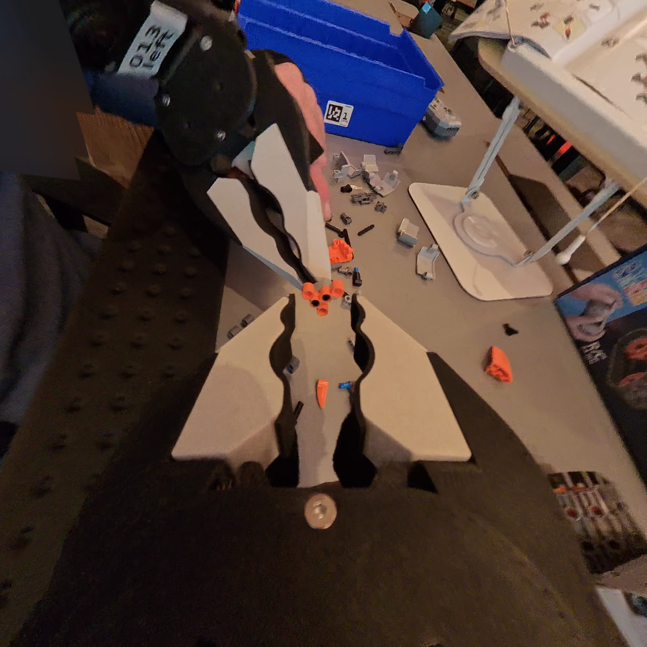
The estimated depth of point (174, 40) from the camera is 14.6 cm.
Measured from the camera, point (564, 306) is 36.5 cm away.
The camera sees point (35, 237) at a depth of 22.4 cm.
